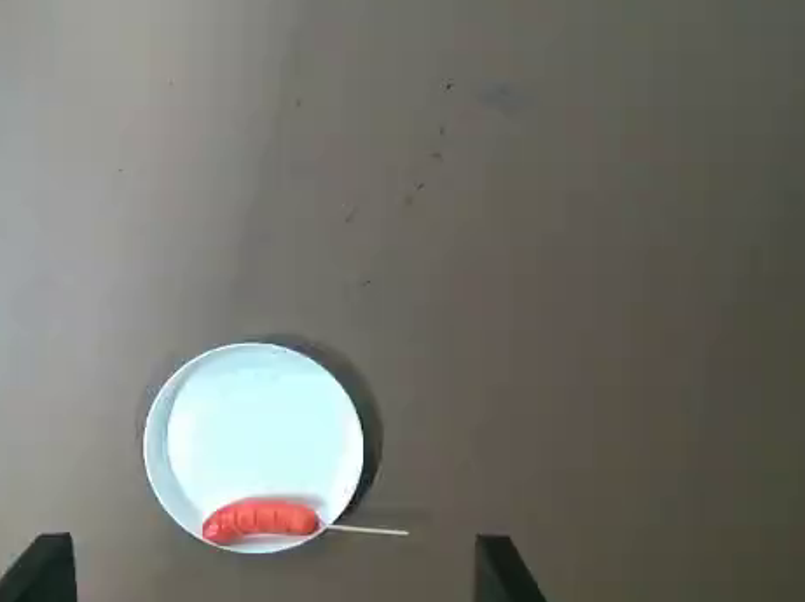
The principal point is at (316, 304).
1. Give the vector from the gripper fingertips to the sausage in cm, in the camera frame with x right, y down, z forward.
(-5.4, 12.5, 40.8)
